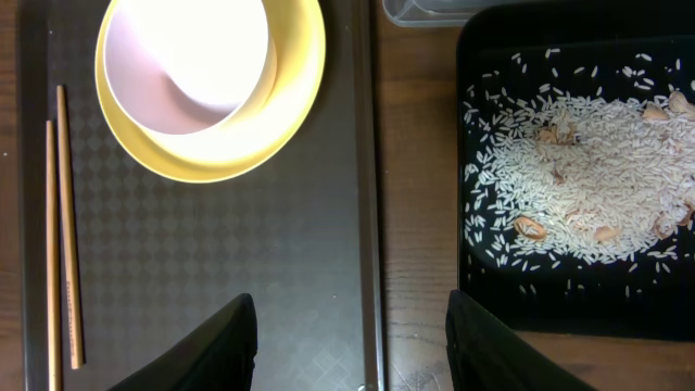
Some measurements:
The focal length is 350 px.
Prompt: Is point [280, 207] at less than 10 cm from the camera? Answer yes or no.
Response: No.

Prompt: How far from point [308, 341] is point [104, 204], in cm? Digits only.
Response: 20.4

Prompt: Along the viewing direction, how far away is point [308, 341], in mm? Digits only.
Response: 259

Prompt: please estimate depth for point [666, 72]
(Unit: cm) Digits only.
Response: 21.4

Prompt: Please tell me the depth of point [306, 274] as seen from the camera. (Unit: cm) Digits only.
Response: 25.9

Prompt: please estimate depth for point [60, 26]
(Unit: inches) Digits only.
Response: 11.9

